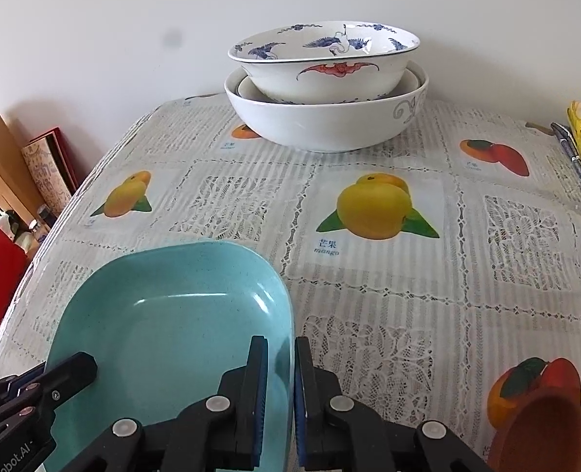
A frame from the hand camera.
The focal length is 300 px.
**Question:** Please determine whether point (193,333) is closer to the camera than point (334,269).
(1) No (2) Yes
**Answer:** 2

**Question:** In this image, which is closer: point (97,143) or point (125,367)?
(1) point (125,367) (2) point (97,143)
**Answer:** 1

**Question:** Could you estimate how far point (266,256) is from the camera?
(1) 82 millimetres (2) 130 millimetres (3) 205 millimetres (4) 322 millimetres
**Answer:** 3

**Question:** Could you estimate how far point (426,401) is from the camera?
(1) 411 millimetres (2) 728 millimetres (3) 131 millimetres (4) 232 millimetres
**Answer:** 3

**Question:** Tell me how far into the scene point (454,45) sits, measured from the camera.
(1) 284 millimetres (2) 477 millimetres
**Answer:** 1

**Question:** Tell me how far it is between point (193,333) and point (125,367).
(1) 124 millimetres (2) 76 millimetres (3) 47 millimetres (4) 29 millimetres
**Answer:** 3

